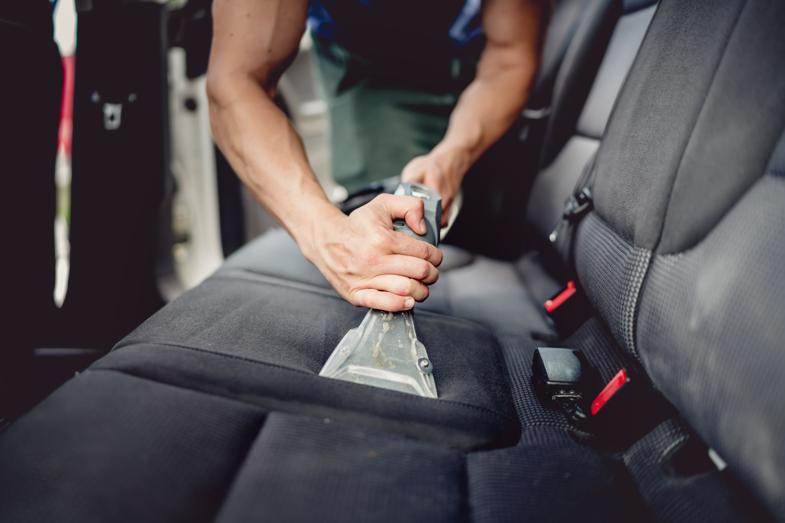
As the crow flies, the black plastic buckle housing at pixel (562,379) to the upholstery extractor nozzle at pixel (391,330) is 6.6 inches.
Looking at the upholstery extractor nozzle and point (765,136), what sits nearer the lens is point (765,136).
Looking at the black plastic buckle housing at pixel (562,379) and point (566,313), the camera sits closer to the black plastic buckle housing at pixel (562,379).
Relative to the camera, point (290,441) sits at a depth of 16.1 inches.
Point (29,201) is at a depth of 28.1 inches.
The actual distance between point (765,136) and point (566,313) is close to 13.4 inches.
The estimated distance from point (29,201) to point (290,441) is 21.1 inches.
